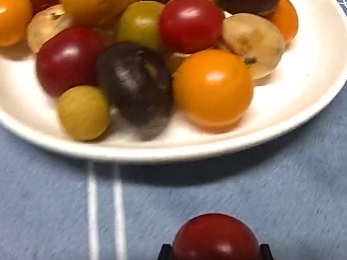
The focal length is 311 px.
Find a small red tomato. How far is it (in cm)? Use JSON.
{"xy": [216, 249], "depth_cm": 10.3}
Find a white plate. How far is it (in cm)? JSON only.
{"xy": [320, 90], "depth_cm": 15.0}
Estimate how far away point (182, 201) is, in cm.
14.4
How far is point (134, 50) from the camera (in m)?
0.130
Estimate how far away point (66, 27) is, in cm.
15.2
